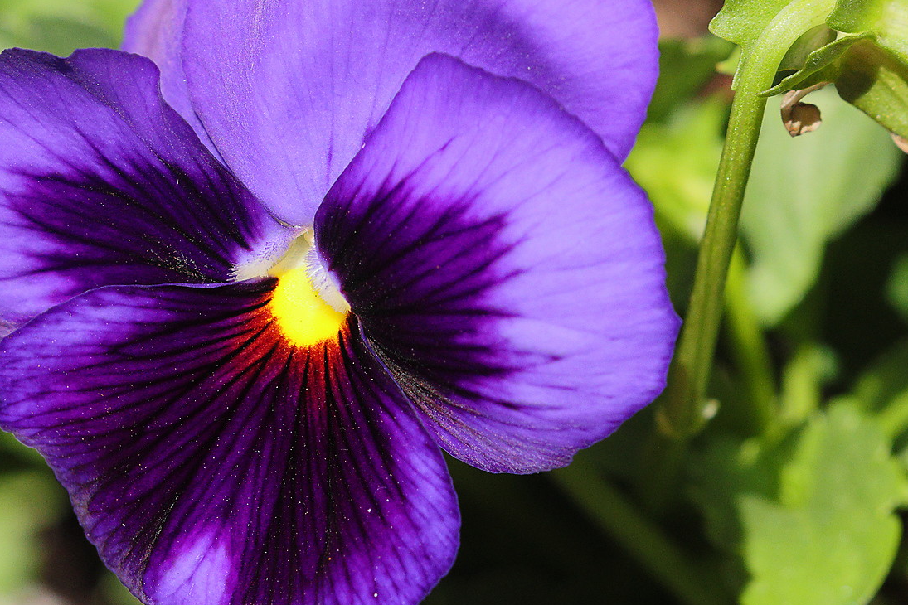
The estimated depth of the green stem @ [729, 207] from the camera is 5 inches.
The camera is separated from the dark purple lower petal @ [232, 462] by 5 inches.
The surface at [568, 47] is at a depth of 5 inches.
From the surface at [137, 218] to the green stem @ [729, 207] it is 2 inches.
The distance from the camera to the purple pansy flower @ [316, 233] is 5 inches.
